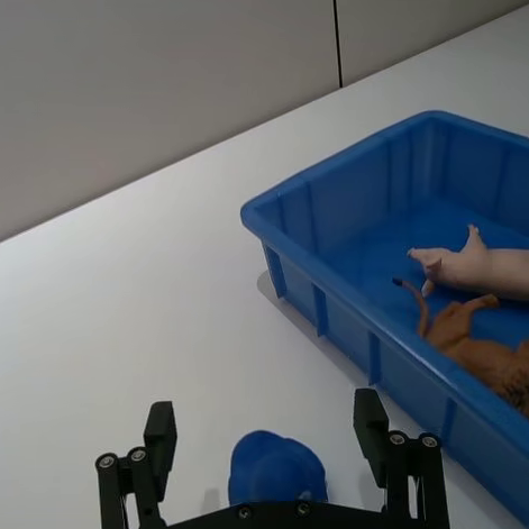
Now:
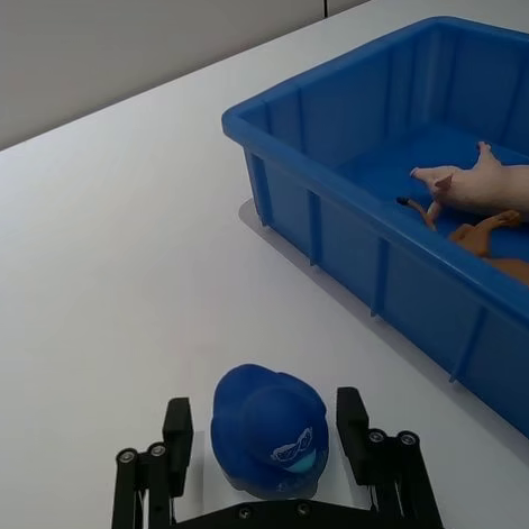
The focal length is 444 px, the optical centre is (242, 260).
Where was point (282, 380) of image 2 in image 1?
[288, 446]
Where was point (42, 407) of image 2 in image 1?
[90, 461]
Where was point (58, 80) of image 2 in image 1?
[100, 155]
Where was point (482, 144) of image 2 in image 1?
[471, 227]
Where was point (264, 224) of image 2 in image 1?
[279, 295]
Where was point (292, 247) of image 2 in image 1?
[303, 319]
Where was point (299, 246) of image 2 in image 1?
[309, 318]
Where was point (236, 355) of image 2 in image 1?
[253, 418]
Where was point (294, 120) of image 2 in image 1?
[304, 208]
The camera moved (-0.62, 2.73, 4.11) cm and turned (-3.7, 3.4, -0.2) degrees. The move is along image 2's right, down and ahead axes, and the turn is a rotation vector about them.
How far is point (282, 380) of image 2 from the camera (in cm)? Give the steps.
Match in image 1: (288, 446)
Lens distortion: small
Without the rotation = (288, 446) rotated by (3.7, -3.4, 0.2) degrees = (260, 413)
Shift in y = 413 − 380 = 33 px
Pixels from centre = 413 − 260 = 153 px
Depth = (focal length × move down − pixels from centre × move ahead) / shift = (444 × 2.73 − 153 × 4.11) / 33 = (1212.12 − 628.83) / 33 = 583.29 / 33 = 17.7 cm
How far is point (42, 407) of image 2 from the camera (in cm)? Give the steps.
Match in image 1: (90, 461)
Lens distortion: small
Without the rotation = (90, 461) rotated by (3.7, -3.4, 0.2) degrees = (64, 431)
Shift in y = 431 − 407 = 24 px
Pixels from centre = 431 − 260 = 171 px
Depth = (focal length × move down − pixels from centre × move ahead) / shift = (444 × 2.73 − 171 × 4.11) / 24 = (1212.12 − 702.81) / 24 = 509.31 / 24 = 21.2 cm
